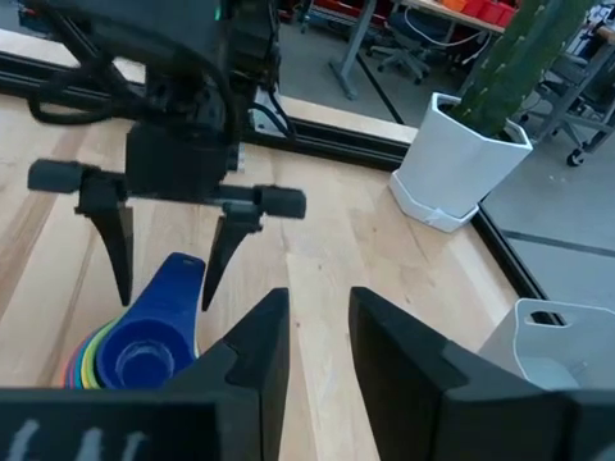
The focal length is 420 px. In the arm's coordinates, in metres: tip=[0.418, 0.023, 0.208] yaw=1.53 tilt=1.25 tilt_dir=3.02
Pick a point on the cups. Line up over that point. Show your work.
Cups: pixel (133, 359)
Spot straight below the gripper: below the picture
Offset right in the picture ≈ -0.061 m
Offset up in the picture ≈ 0.064 m
Picture right, in the arm's axes = (cos(yaw), sin(yaw)) = (cos(1.53), sin(1.53)) = (0.041, 0.999)
Picture up, in the arm's axes = (-sin(yaw), cos(yaw)) = (-0.999, 0.041)
Move = offset right × picture right + offset up × picture up = -0.061 × (0.041, 0.999) + 0.064 × (-0.999, 0.041) = (-0.066, -0.058) m
Target = tip + move = (0.418, 0.023) + (-0.066, -0.058) = (0.352, -0.035) m
Length of the move = √((-0.066)² + (-0.058)²) = 0.088 m
Lined up before the move (within 0.02 m)? 0.088 ≥ 0.02, so no
